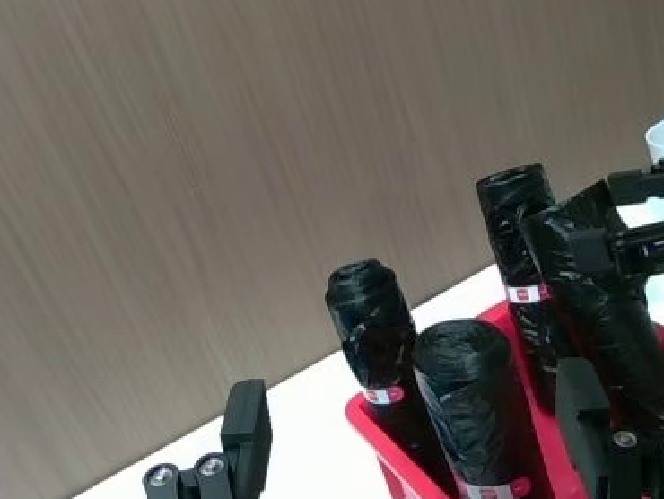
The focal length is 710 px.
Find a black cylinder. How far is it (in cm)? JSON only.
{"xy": [462, 358], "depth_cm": 29.0}
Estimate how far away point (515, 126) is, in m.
0.667
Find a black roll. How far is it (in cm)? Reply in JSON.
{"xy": [514, 192], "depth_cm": 42.8}
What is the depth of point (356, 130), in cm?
59.2
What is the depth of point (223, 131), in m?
0.540
